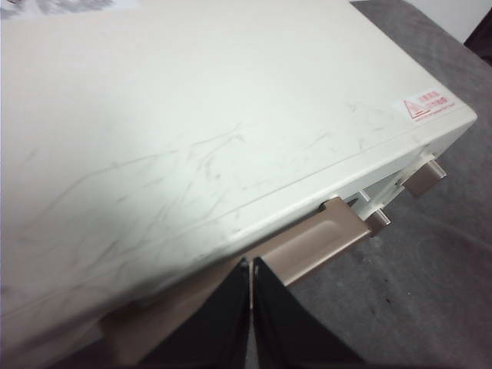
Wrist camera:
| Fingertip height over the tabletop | 2 cm |
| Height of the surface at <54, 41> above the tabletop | 0 cm |
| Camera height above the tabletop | 14 cm |
